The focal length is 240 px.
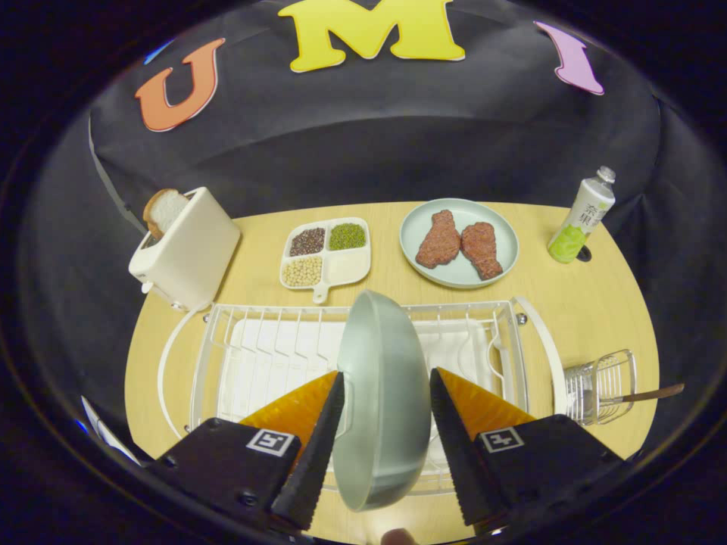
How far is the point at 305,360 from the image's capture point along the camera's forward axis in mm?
320

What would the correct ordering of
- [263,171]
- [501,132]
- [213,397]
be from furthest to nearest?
1. [263,171]
2. [501,132]
3. [213,397]

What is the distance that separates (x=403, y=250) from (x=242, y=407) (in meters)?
0.390

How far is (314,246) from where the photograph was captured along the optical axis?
1.512ft

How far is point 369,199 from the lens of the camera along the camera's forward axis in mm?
615

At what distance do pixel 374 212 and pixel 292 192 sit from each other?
25.0cm

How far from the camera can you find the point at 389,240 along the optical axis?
0.448 metres

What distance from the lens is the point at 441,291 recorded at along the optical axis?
36.4 centimetres

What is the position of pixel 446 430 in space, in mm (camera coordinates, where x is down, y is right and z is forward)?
(86, 37, 87)

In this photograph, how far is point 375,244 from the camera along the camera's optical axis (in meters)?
0.447

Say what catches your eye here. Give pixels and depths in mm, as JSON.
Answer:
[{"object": "white dish rack", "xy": [500, 333], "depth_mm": 296}]

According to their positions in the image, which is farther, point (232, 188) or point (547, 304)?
point (232, 188)

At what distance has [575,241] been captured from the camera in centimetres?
29.8

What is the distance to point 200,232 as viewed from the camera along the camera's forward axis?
358 millimetres

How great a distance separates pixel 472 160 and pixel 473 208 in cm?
17.0

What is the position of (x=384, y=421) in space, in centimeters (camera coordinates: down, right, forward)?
(7.2, 0.7, 8.5)

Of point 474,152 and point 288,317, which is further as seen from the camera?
point 474,152

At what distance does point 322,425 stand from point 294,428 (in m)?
0.013
